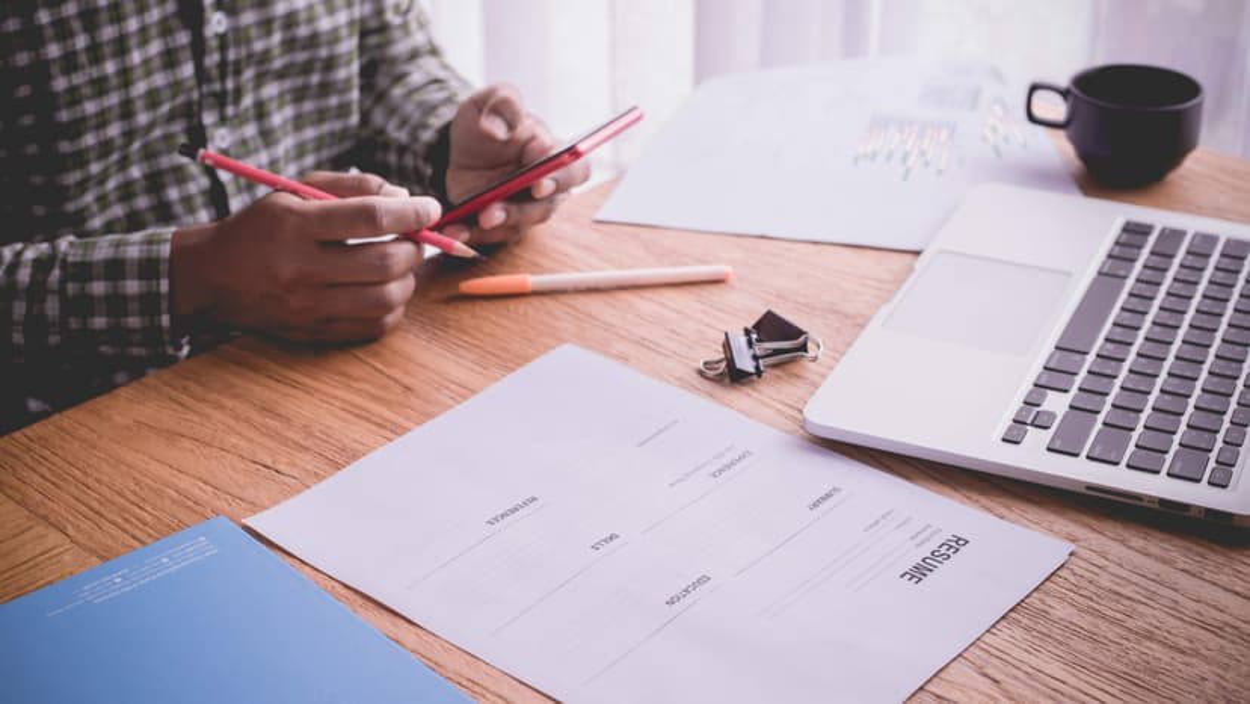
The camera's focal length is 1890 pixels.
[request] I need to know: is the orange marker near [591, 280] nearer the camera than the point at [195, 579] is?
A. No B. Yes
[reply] A
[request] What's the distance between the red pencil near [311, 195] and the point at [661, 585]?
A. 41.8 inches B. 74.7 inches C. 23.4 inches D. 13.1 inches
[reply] D
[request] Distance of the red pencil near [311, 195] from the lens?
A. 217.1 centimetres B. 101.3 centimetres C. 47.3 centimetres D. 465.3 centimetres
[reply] B
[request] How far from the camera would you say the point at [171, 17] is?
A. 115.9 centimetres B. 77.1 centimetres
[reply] A
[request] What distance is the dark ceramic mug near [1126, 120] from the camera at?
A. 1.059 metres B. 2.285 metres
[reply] A
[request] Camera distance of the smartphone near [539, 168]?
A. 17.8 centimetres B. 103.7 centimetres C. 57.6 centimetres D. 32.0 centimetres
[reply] B
